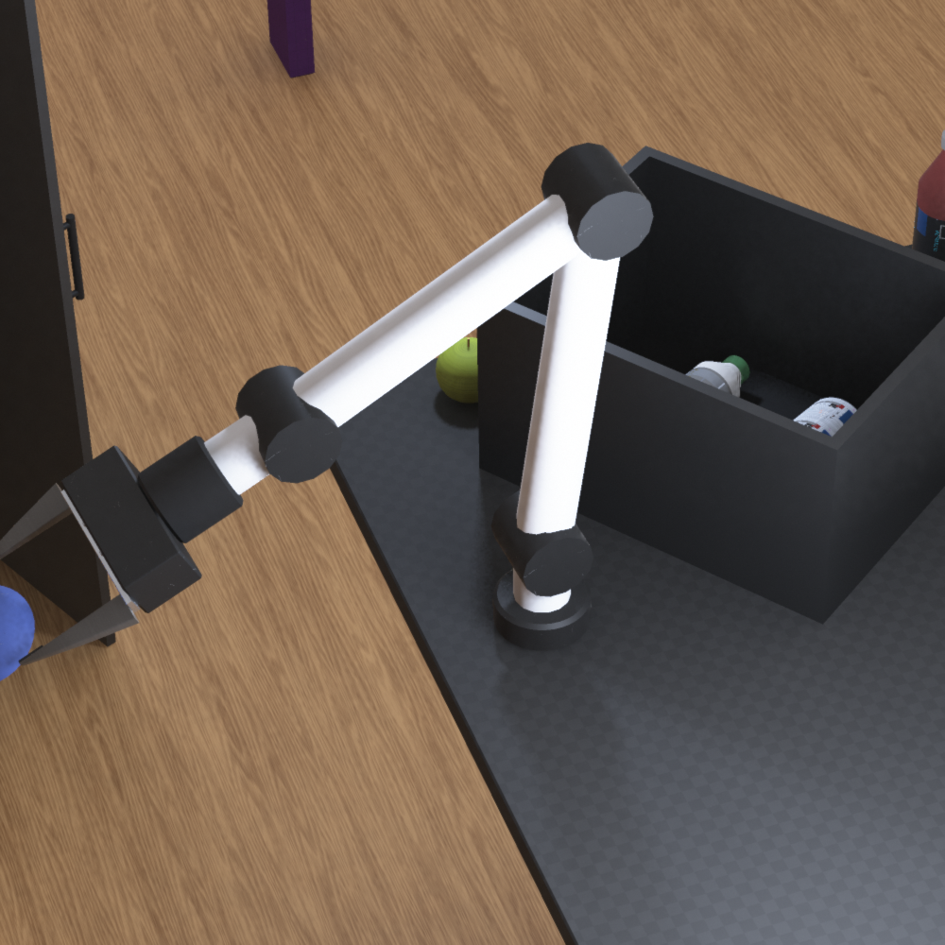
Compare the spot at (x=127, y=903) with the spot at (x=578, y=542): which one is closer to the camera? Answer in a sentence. Comparing how far the spot at (x=127, y=903) and the spot at (x=578, y=542) are from the camera, the nearer is the spot at (x=578, y=542).
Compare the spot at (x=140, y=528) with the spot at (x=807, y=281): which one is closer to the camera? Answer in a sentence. Comparing how far the spot at (x=140, y=528) and the spot at (x=807, y=281) are from the camera, the nearer is the spot at (x=140, y=528).
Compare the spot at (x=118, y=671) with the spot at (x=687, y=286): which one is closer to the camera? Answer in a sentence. Comparing how far the spot at (x=118, y=671) and the spot at (x=687, y=286) are from the camera, the nearer is the spot at (x=687, y=286).
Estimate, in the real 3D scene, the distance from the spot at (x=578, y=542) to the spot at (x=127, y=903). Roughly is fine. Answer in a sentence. The straight-line distance between the spot at (x=578, y=542) and the spot at (x=127, y=903) is 1.1 metres.
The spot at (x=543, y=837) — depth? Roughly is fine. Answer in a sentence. The picture puts the spot at (x=543, y=837) at a depth of 2.8 metres.
